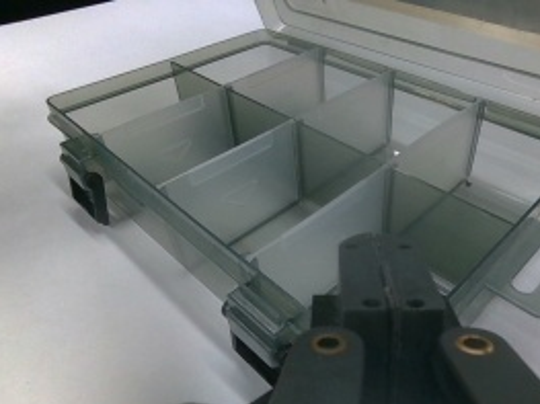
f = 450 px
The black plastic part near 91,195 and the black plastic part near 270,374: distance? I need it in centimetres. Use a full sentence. The vector from the black plastic part near 91,195 to the black plastic part near 270,374 has a length of 12 centimeters.
